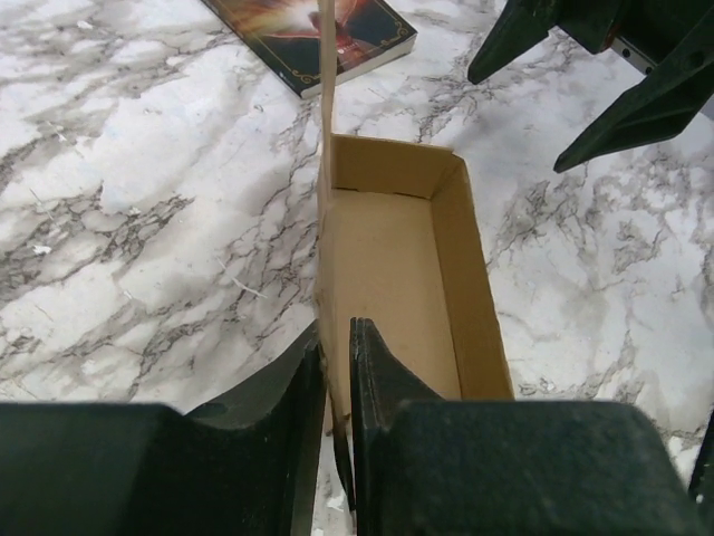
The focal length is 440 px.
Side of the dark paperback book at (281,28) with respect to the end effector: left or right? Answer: Left.
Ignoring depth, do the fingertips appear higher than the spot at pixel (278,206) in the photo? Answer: No.
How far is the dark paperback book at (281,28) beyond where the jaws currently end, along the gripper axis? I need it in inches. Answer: 13.2 in.
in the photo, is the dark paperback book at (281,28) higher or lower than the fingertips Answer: Higher.
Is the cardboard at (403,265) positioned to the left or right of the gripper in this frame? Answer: Right.
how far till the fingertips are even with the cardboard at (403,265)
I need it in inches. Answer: 4.9 in.
